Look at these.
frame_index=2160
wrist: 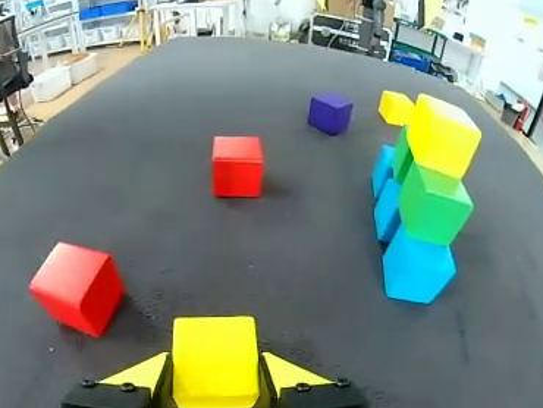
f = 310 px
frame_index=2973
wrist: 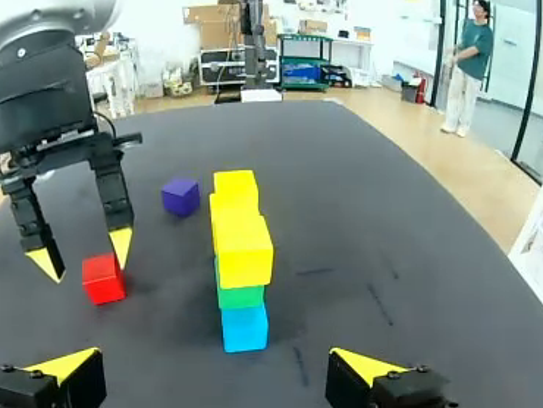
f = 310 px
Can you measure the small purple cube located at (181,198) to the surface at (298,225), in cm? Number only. 12.8
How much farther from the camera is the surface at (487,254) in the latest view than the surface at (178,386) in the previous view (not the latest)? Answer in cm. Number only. 22.2
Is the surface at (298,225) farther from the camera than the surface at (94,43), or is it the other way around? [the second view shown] surface at (94,43)
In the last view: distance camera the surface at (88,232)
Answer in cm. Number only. 30.5
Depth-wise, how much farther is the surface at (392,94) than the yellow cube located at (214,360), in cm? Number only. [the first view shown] 23.3
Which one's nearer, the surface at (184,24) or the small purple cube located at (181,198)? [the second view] small purple cube located at (181,198)
